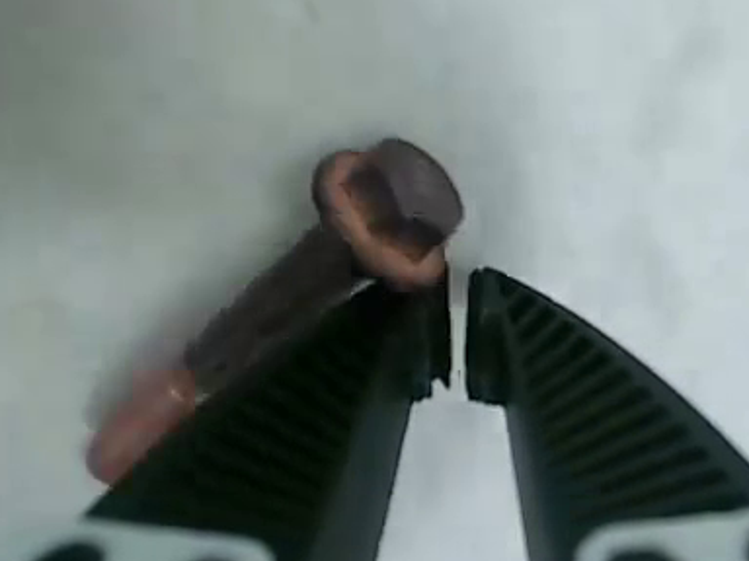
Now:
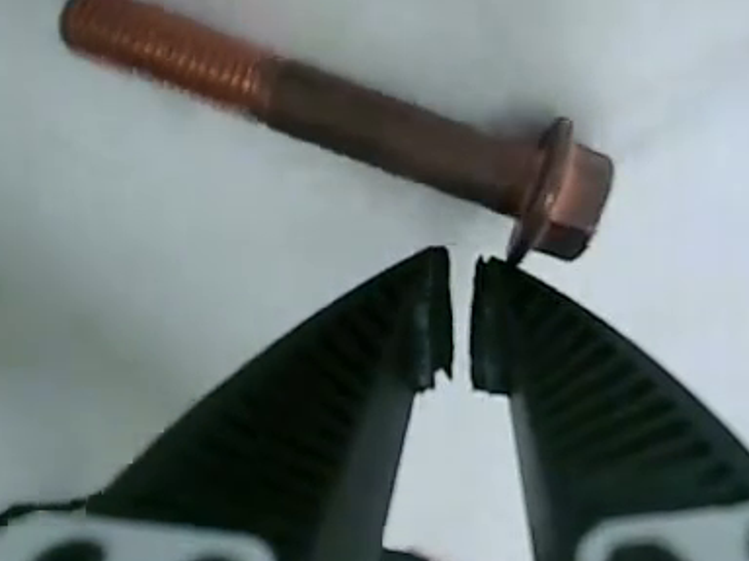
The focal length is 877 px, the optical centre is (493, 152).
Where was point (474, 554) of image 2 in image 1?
out of view
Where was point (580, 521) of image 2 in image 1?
on the gripper
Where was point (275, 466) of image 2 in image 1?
on the gripper
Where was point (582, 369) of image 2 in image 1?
on the gripper
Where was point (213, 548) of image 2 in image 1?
on the gripper
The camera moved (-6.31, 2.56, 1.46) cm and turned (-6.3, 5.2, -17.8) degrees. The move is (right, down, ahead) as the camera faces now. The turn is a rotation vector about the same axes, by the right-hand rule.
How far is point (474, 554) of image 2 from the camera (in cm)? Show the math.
Match in image 1: out of view, so can't triangulate
Estimated depth ≈ 18.3 cm
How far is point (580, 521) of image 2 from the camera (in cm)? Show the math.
Match in image 1: it moves with the camera, so can't triangulate
Estimated depth ≈ 8.2 cm
